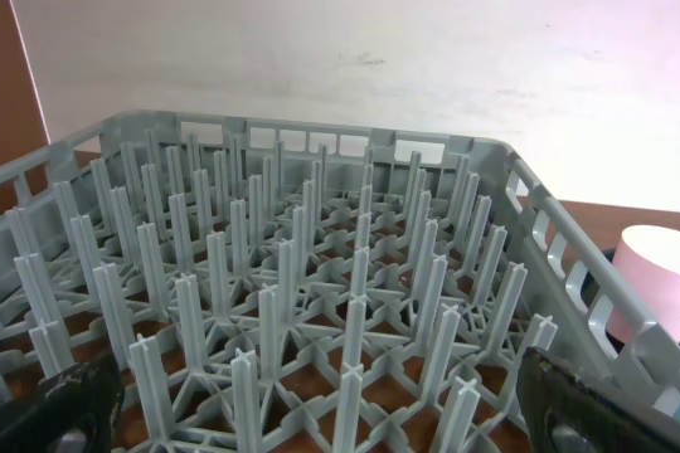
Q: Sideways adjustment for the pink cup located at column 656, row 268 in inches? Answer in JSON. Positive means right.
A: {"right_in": 9.7}
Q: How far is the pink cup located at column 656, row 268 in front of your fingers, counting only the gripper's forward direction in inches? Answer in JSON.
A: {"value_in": 7.2}
